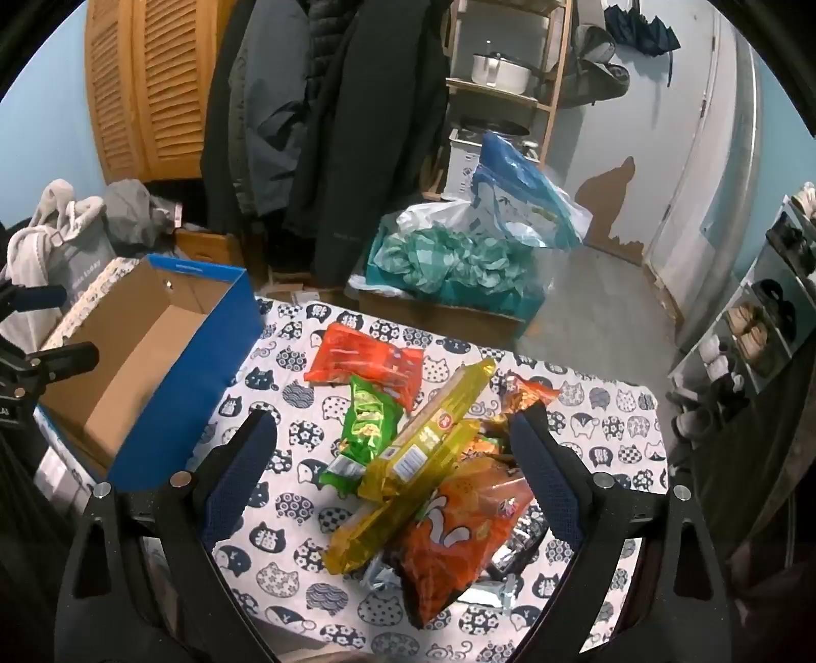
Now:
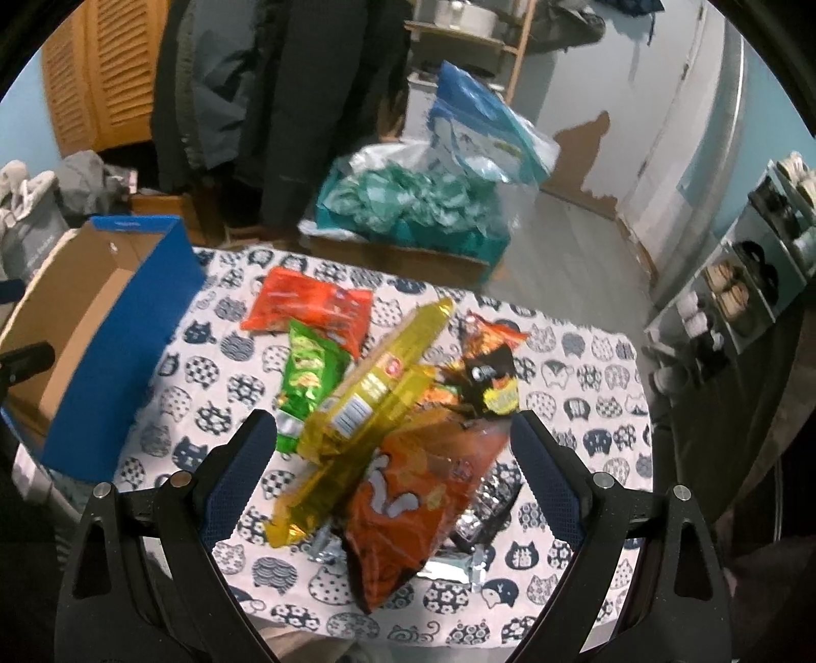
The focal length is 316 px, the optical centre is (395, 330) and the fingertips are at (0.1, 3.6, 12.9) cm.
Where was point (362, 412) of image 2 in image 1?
[419, 460]
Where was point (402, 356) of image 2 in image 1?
[453, 412]
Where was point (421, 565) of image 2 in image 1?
[466, 587]
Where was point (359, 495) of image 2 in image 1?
[418, 529]
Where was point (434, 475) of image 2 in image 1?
[483, 513]
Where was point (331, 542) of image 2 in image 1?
[382, 571]
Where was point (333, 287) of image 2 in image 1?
[389, 346]
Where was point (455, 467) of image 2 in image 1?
[501, 506]
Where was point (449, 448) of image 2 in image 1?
[496, 491]
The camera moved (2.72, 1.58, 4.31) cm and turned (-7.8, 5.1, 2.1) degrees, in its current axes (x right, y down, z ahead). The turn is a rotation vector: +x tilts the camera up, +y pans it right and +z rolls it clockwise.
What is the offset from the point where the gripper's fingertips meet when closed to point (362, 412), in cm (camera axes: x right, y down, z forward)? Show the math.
In image 1: (419, 460)
Lens distortion: too large to triangulate
Estimated depth ≈ 24.7 cm
Right of the camera ≈ -2.6 cm
Down from the camera ≈ 6.6 cm
Offset = (right, down, depth) - fingertips = (-2.6, 6.6, 24.7) - (0.1, 3.6, 12.9) = (-2.7, 3.0, 11.8) cm
If I closed now, would that point be between the fingertips? no
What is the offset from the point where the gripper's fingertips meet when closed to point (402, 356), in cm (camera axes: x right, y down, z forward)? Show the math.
In image 1: (453, 412)
Lens distortion: too large to triangulate
Estimated depth ≈ 29.0 cm
Right of the camera = (x - centre x) * depth / focal length = (402 - 395) * 29.0 / 316 = 0.6 cm
Down from the camera = (y - centre y) * depth / focal length = (356 - 330) * 29.0 / 316 = 2.4 cm
Offset = (right, down, depth) - fingertips = (0.6, 2.4, 29.0) - (0.1, 3.6, 12.9) = (0.5, -1.2, 16.1) cm
If I closed now, would that point be between the fingertips? no
